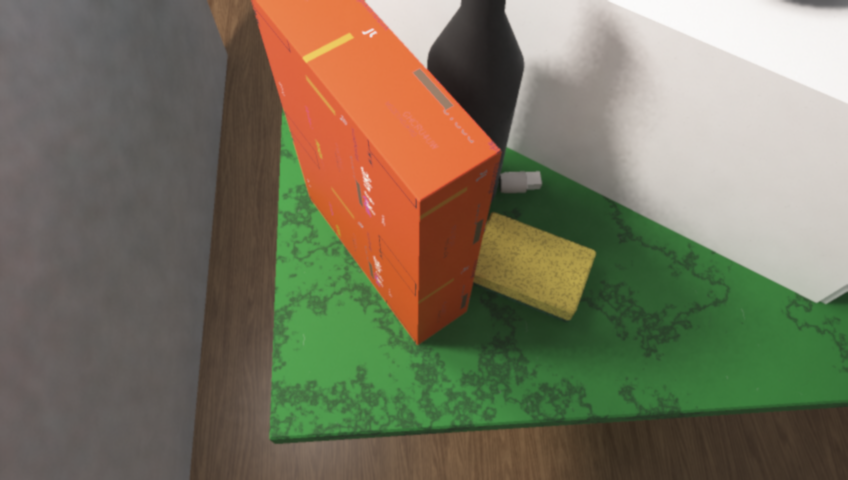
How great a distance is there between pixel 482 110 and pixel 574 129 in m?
0.148

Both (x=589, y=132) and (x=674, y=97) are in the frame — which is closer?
(x=674, y=97)

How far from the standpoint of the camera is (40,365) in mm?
748

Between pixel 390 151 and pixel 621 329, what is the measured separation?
1.122 ft

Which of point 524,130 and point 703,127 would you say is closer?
point 703,127

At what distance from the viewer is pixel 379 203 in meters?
0.420

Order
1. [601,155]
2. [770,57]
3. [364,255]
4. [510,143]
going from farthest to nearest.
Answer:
[510,143]
[601,155]
[364,255]
[770,57]

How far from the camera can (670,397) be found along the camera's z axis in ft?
1.869

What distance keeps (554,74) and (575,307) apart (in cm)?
20.9

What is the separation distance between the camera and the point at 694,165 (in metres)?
0.554

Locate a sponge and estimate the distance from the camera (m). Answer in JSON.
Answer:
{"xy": [532, 267], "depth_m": 0.593}

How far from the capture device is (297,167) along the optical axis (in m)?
0.670

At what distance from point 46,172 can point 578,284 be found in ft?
2.133

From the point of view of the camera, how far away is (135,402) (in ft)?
3.296

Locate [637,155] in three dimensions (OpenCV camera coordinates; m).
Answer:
(0.196, -0.078, 0.584)

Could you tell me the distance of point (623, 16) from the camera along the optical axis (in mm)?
472

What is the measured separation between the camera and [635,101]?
53.2cm

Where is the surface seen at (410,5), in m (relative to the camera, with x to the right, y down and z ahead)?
(-0.013, -0.217, 0.589)
